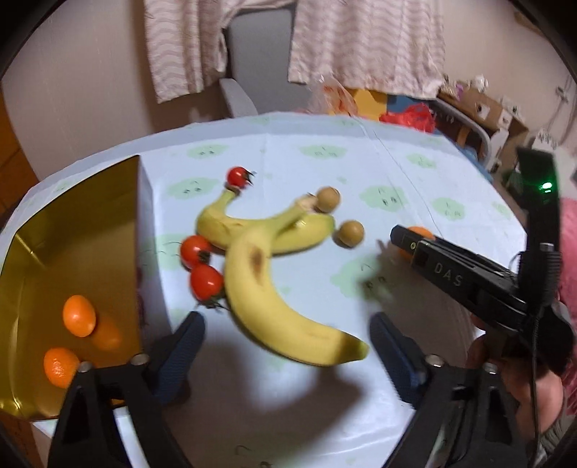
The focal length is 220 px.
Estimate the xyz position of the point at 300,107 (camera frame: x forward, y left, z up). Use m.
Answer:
(0.826, -0.065, 0.630)

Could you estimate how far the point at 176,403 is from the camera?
0.376 ft

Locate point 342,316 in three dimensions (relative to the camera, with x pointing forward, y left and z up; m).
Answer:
(0.161, -0.043, -0.051)

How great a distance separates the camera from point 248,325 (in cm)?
13.6

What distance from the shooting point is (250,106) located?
1.553 feet

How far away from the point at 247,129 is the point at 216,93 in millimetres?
897

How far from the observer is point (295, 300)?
0.169 metres

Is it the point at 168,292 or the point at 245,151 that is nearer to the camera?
the point at 168,292

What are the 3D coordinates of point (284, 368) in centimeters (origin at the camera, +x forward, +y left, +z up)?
(13.7, 0.1, -8.1)

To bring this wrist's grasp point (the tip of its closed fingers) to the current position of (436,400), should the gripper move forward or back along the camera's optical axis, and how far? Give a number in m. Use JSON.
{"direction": "back", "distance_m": 0.089}

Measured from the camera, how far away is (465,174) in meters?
0.315

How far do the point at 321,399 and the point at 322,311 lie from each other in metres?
0.068

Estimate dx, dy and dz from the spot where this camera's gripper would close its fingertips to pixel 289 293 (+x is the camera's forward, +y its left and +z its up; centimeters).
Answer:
(4.2, -0.3, 0.1)

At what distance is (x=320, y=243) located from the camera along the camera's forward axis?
0.203 metres

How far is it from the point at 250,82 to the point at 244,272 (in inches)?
35.90

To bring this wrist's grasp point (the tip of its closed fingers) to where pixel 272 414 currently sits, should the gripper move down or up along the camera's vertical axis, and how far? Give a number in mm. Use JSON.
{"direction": "down", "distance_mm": 74}

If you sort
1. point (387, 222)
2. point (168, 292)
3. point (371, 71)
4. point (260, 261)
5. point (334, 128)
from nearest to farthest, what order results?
1. point (260, 261)
2. point (168, 292)
3. point (387, 222)
4. point (334, 128)
5. point (371, 71)

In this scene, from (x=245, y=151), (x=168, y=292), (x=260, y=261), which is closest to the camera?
(x=260, y=261)

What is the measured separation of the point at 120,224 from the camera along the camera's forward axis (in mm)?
213

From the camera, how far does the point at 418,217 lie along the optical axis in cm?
23.1

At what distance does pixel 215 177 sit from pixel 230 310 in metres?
0.181

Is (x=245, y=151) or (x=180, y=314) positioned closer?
(x=180, y=314)

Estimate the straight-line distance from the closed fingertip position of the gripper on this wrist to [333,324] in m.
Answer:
0.049

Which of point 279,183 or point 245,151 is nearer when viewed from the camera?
point 279,183

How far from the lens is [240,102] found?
0.486 m

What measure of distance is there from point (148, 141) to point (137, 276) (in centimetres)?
38.6

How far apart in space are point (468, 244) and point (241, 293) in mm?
271
